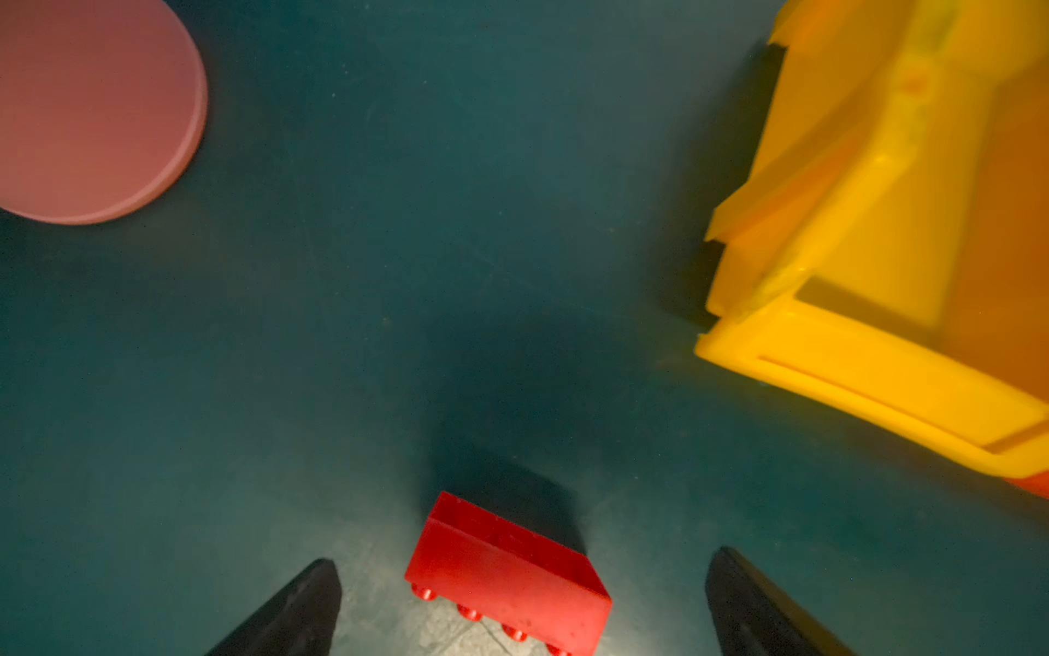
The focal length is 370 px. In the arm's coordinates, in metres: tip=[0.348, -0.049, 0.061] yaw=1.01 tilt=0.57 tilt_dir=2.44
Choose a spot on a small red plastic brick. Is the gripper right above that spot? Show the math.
Small red plastic brick: at (511, 577)
Spot straight below the gripper: (509, 491)
Error right in the image ~ 0.000 m
Error up in the image ~ -0.018 m
Image right, in the arm's axes = (cos(yaw), sin(yaw)) = (cos(1.01), sin(1.01)) = (0.532, 0.847)
Image up, in the arm's axes = (-sin(yaw), cos(yaw)) = (-0.847, 0.532)
Move = error right * image right + error up * image up = 0.000 * (0.532, 0.847) + (-0.018) * (-0.847, 0.532) = (0.015, -0.010) m
Goal = tip + move = (0.348, -0.049) + (0.015, -0.010) = (0.363, -0.059) m
Distance to move = sqrt(0.015**2 + (-0.010)**2) = 0.018 m
Lined up (within 0.02 m)? 0.018 < 0.02, so yes
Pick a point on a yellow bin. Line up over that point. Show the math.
Yellow bin: at (879, 299)
Spot straight below the gripper: (509, 491)
Error right in the image ~ 0.163 m
Error up in the image ~ 0.074 m
Image right, in the arm's axes = (cos(yaw), sin(yaw)) = (cos(1.01), sin(1.01)) = (0.532, 0.847)
Image up, in the arm's axes = (-sin(yaw), cos(yaw)) = (-0.847, 0.532)
Move = error right * image right + error up * image up = 0.163 * (0.532, 0.847) + 0.074 * (-0.847, 0.532) = (0.024, 0.177) m
Goal = tip + move = (0.348, -0.049) + (0.024, 0.177) = (0.372, 0.128) m
Distance to move = sqrt(0.024**2 + 0.177**2) = 0.179 m
Lined up to begin with (within 0.02 m)? 0.179 >= 0.02, so no
